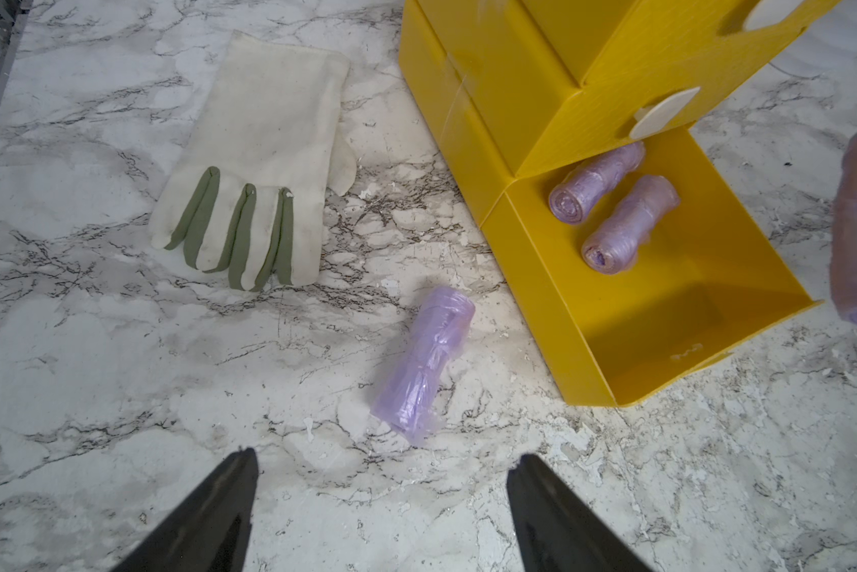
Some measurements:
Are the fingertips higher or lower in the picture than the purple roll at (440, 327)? lower
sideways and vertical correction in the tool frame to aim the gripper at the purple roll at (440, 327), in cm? right 4.5 cm, down 5.9 cm
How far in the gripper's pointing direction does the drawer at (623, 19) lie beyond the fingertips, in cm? approximately 11.3 cm
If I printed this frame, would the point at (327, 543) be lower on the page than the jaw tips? yes
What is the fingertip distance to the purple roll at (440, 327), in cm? approximately 16.3 cm
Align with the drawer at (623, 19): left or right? right
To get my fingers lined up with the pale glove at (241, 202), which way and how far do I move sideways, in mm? left 122 mm
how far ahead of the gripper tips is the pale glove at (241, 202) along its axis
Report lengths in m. approximately 0.232 m
